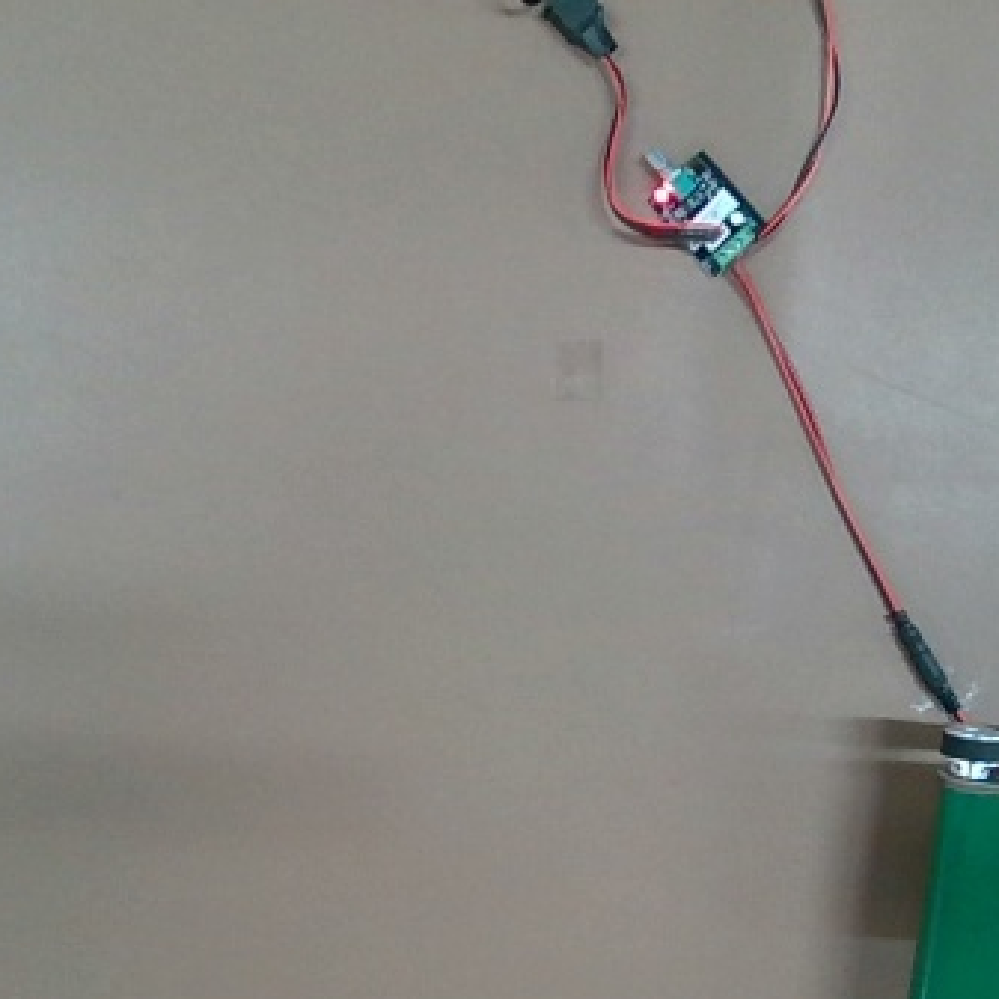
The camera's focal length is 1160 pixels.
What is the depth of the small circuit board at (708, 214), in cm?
55.8
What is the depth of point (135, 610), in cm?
58.1
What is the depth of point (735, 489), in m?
0.574
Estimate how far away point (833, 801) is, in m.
0.597
